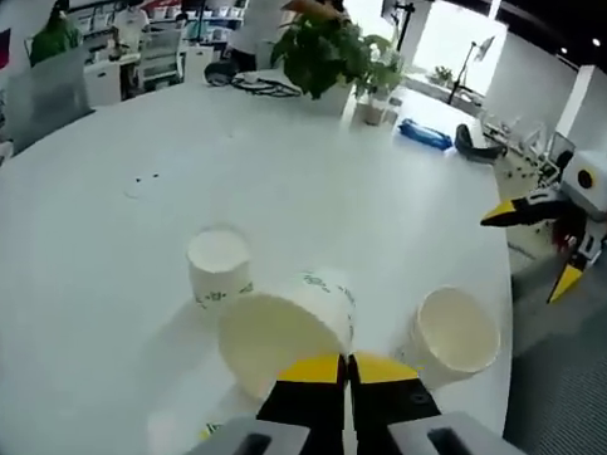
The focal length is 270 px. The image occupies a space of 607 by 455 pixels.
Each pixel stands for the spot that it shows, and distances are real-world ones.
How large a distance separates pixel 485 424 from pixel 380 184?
0.43 meters

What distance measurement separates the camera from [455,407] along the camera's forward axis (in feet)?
0.62

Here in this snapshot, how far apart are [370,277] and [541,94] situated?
5755 millimetres

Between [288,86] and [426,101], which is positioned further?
[426,101]

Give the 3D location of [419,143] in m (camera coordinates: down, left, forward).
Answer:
(-0.253, -0.340, 0.715)

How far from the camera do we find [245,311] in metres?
0.11

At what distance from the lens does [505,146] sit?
298.4 cm

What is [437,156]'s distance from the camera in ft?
2.20

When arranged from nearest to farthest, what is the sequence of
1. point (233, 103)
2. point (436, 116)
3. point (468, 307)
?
point (468, 307)
point (233, 103)
point (436, 116)

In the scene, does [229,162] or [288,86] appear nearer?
[229,162]

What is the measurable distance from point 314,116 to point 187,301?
2.110 ft

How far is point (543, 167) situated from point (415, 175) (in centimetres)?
263.3

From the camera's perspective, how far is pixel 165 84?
90.05 inches

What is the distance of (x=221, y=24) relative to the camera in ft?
13.84

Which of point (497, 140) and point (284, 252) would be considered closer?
point (284, 252)

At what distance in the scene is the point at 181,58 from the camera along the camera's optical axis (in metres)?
2.26

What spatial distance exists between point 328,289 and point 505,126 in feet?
16.71

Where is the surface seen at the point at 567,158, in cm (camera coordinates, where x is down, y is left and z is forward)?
(-73.4, -267.2, 164.2)

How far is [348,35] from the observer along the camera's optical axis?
1.984ft

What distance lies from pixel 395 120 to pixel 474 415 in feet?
2.76

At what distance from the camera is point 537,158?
287.2cm

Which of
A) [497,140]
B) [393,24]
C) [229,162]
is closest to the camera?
[229,162]

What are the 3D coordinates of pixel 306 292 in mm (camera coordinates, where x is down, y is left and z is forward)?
(29, -1, 117)
